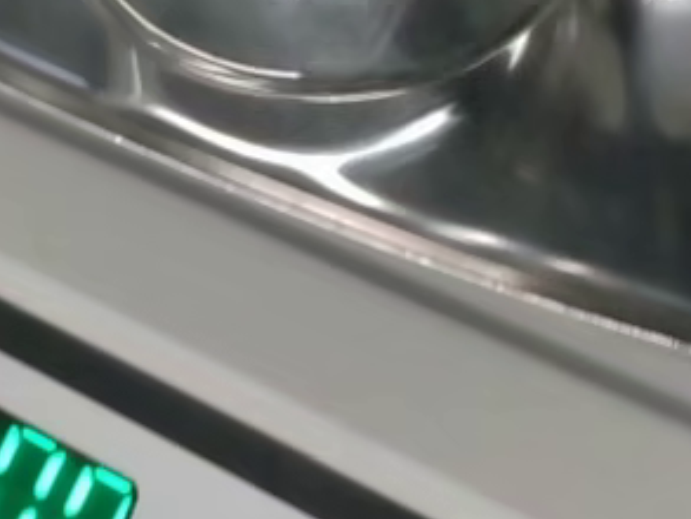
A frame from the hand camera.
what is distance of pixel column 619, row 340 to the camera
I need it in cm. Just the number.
16.1

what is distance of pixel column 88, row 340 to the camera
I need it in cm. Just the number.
17.2

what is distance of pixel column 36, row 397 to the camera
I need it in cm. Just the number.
17.3

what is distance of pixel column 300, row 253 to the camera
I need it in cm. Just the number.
17.1

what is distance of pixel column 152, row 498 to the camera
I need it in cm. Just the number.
16.6

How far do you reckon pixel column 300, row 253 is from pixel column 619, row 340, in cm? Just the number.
3.8

